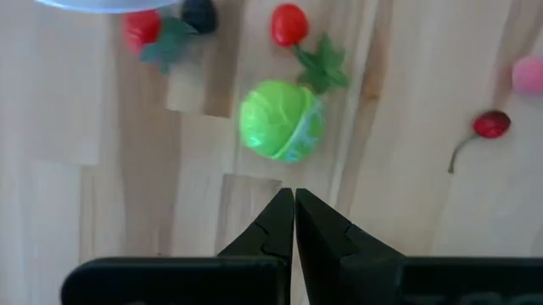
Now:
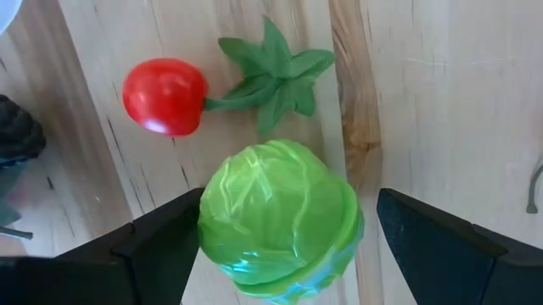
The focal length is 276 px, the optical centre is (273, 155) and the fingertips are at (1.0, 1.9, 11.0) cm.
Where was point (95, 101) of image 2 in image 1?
[246, 18]
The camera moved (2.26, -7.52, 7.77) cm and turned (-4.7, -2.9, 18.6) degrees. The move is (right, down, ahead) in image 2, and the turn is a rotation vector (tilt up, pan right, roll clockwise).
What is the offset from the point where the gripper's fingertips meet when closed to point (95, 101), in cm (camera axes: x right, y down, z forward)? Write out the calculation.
Match in image 1: (246, 18)
Lens distortion: small
With the camera's turn undone = (246, 18) rotated by (4.7, 2.9, -18.6) degrees = (211, 5)
Shift in x = 211 - 95 = 116 px
Pixels from centre = 211 - 273 = -62 px
Depth = (focal length · move right - pixels from centre · move ahead) / shift = (276 · 2.26 - (-62) · 7.77) / 116 = (623.76 - (-481.74)) / 116 = 1105.5 / 116 = 9.5 cm
Right of the camera = (x - centre x) · depth / focal length = (95 - 273) · 9.5 / 276 = -6.1 cm
Down from the camera = (y - centre y) · depth / focal length = (101 - 155) · 9.5 / 276 = -1.9 cm
Offset = (right, down, depth) - fingertips = (-6.1, -1.9, 9.5) - (1.0, 1.9, 11.0) = (-7.1, -3.8, -1.5) cm
Between the fingers? no
